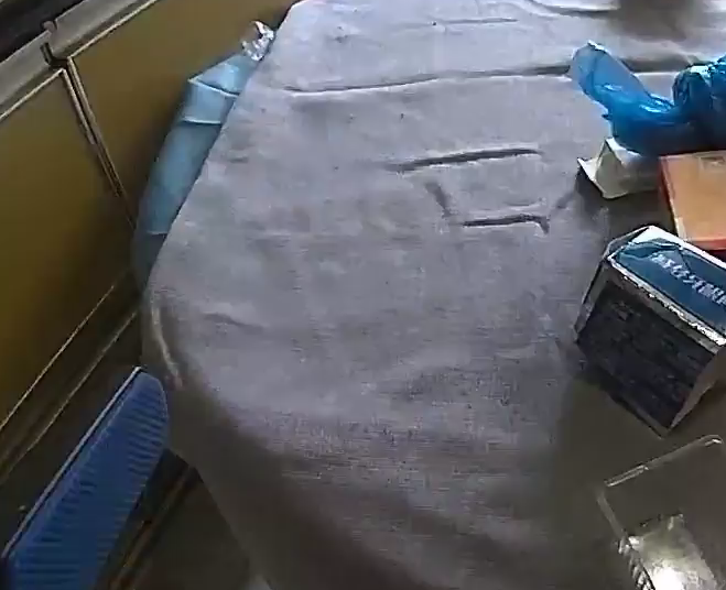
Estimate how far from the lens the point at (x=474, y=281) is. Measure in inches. 14.7 inches.
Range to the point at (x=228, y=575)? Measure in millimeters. 848 millimeters.
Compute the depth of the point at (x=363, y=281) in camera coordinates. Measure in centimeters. 38.9 centimeters.
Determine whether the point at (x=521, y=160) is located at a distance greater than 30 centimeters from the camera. Yes.
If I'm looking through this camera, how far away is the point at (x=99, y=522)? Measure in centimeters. 9.3 centimeters.
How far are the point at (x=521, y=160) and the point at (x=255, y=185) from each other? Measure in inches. 7.3 inches.
